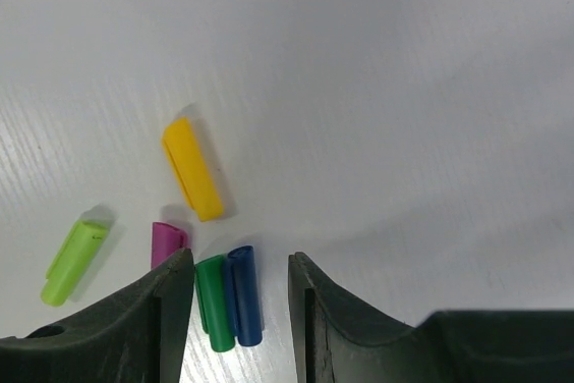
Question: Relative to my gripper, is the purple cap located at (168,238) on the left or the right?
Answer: left

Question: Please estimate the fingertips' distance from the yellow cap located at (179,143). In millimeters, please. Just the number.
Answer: 52

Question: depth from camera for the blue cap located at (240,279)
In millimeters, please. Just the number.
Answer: 153

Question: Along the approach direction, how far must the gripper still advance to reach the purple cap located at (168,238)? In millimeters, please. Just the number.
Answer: 14

